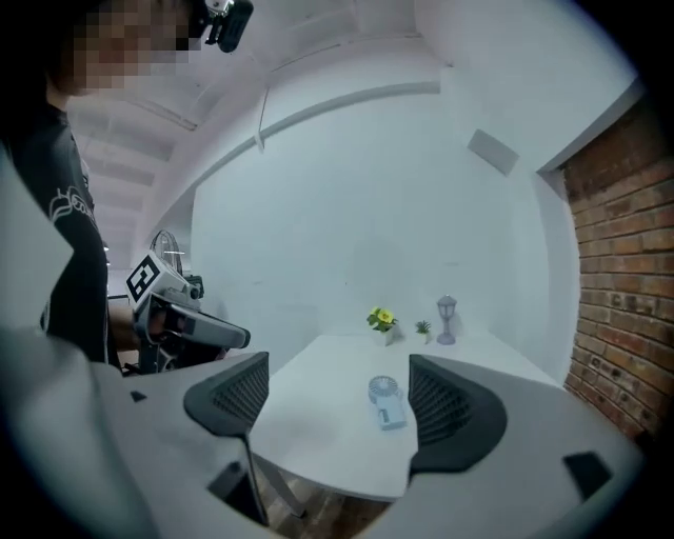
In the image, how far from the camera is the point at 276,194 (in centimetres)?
86.0

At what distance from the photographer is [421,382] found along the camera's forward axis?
66 millimetres

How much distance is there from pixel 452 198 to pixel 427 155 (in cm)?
24.6

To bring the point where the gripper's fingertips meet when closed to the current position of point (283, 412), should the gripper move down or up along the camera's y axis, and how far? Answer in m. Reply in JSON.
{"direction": "down", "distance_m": 0.268}

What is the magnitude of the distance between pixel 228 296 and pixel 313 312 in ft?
2.31

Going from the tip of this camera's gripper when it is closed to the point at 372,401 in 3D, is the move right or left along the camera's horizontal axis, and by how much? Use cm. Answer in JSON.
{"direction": "right", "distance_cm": 8.5}

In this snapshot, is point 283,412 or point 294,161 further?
point 294,161

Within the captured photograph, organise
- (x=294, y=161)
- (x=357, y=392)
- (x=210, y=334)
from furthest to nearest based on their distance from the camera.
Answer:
(x=294, y=161) > (x=357, y=392) > (x=210, y=334)

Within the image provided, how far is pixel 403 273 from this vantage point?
2.120ft

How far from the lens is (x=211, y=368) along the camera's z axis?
0.05m

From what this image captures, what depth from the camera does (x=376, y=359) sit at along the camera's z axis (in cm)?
49.9

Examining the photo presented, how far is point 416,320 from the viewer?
627 mm

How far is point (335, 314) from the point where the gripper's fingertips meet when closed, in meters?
0.66

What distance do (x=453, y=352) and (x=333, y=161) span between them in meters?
1.01

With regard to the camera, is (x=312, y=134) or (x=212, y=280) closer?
(x=312, y=134)

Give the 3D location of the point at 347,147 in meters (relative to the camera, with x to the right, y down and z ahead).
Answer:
(0.050, -0.658, 0.719)

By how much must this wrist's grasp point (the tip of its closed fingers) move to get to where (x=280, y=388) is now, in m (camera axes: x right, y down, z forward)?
(-0.149, 0.269, 0.260)

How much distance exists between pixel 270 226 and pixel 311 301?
1.630 ft

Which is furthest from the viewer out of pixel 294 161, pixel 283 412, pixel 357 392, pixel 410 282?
pixel 294 161

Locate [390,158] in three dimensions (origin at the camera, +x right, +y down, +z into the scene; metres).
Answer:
(0.253, -0.547, 0.652)

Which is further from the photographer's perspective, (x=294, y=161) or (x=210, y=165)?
(x=210, y=165)

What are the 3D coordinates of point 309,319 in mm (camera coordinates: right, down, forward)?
(-147, 245, 795)

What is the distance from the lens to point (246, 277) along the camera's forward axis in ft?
3.08

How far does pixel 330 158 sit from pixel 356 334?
35.92 inches

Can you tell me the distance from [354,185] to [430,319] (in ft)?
2.30

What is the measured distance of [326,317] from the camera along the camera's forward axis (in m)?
0.76

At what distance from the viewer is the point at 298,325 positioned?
0.82m
